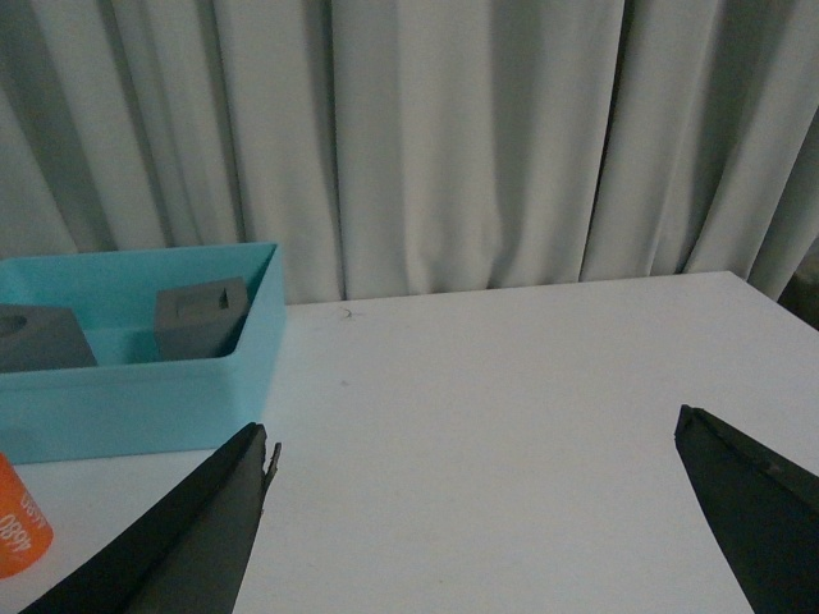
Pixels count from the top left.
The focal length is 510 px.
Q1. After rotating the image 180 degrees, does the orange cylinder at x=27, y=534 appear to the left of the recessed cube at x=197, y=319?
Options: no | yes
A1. no

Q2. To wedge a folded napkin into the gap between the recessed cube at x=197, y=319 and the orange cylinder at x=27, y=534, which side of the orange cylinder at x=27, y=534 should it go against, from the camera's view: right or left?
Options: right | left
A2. right

